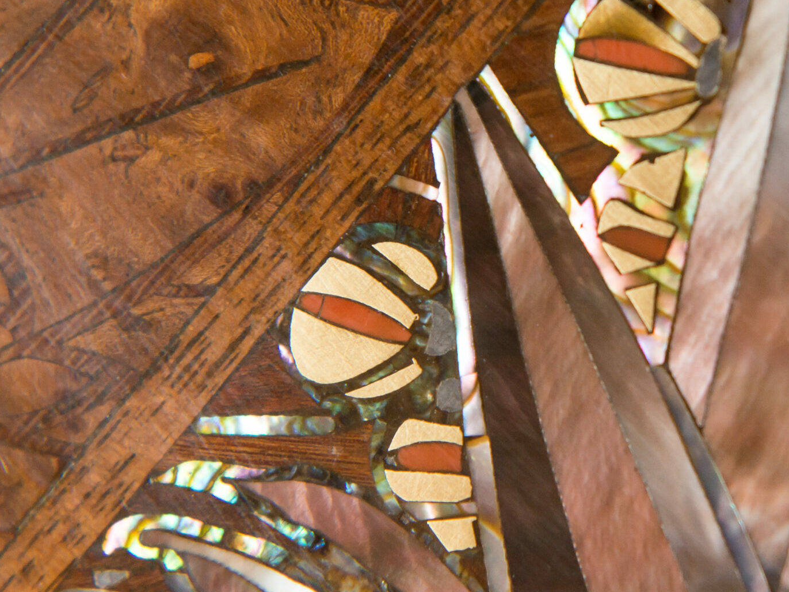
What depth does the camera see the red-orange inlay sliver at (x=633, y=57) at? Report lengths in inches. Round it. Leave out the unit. 6
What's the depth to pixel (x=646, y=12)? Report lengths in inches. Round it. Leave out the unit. 6
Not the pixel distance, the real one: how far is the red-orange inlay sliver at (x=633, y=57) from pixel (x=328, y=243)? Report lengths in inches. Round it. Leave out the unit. 2
